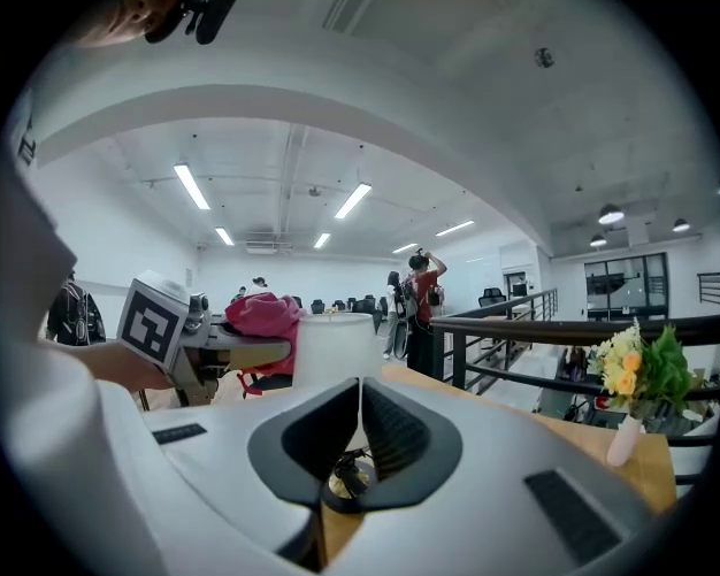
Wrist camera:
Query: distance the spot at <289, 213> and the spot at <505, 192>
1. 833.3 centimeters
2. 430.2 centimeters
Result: 2
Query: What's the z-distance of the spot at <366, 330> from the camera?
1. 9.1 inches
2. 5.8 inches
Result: 1
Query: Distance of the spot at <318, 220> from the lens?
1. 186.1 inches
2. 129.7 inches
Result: 1
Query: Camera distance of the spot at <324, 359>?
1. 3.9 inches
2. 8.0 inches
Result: 2
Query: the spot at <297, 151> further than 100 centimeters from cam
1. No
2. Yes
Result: 2
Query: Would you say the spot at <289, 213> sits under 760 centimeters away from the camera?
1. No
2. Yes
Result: 2
